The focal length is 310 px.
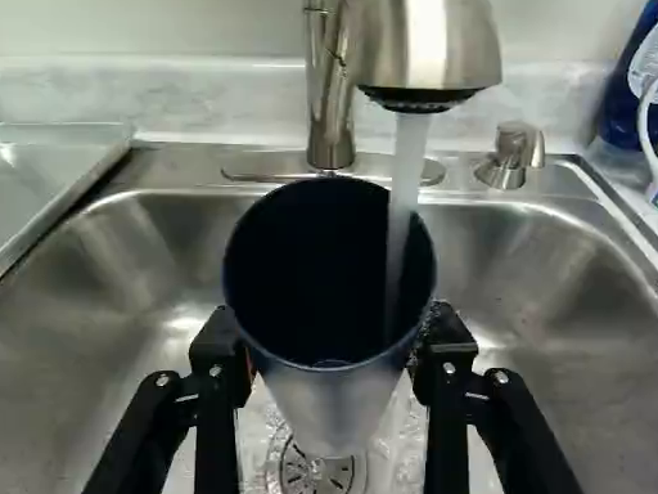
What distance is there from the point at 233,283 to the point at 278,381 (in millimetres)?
40

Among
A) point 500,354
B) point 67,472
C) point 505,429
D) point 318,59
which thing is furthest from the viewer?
point 500,354

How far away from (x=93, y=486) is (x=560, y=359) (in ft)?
1.275

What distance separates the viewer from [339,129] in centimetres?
29.7

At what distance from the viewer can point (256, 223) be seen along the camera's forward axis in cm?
13.4

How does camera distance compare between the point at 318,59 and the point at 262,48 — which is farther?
the point at 262,48

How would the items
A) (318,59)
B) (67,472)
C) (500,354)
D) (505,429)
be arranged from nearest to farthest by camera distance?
1. (505,429)
2. (318,59)
3. (67,472)
4. (500,354)

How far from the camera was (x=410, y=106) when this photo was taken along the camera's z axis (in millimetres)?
100

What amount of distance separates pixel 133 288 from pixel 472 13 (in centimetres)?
43.2

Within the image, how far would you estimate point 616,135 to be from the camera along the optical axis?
33.9 centimetres

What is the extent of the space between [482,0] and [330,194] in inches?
3.49

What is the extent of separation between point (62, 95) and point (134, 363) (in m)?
0.363

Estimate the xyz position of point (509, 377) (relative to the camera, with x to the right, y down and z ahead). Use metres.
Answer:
(0.070, 0.050, 0.120)

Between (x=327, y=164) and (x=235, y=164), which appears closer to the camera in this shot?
(x=327, y=164)

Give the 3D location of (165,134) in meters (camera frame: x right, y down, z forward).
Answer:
(-0.227, -0.156, 0.419)

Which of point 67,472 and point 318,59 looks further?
point 67,472

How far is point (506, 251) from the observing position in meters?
0.339

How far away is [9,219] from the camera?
0.302 meters

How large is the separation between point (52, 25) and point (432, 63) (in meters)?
0.509

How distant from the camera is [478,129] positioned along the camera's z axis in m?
0.391

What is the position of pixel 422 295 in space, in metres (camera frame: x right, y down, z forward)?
(0.039, 0.020, 0.130)

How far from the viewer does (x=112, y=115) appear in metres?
0.408

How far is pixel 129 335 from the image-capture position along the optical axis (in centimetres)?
38.9
